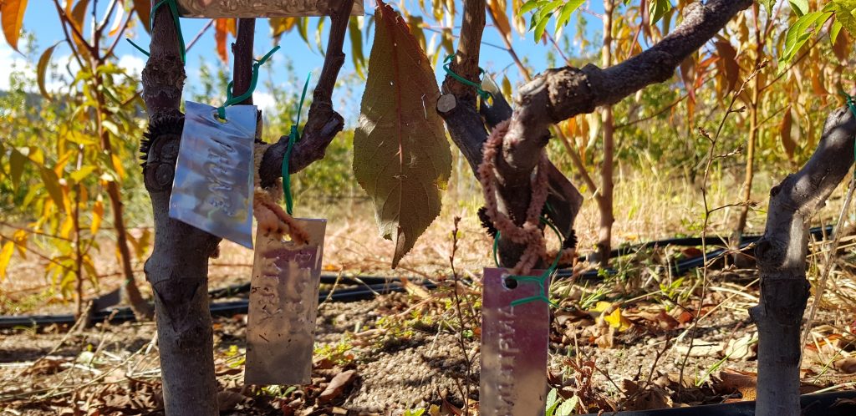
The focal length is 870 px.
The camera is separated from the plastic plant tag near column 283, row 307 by 480 mm.
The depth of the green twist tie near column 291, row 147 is 442 mm.
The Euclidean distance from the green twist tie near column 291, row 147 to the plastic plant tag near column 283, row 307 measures 95 mm.
